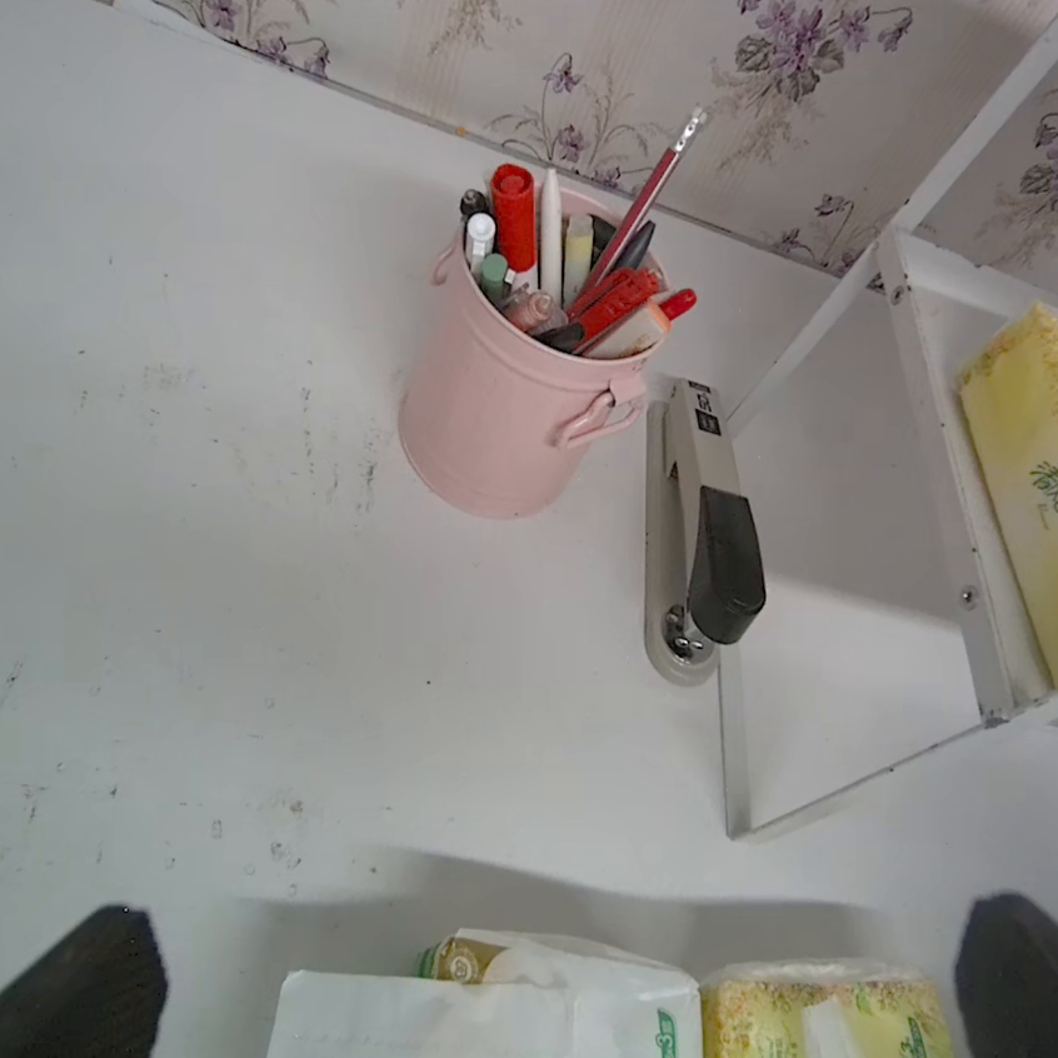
Operator: length the stapler seen at x=703, y=574 please
Give it in mm. Use a full sentence.
Robot: The overall length of the stapler seen at x=703, y=574 works out to 144 millimeters.
Operator: For this image, determine the depth of the stapler seen at x=703, y=574. Give it in mm. Use a full sentence.
Robot: From the lens, the stapler seen at x=703, y=574 is about 371 millimeters away.
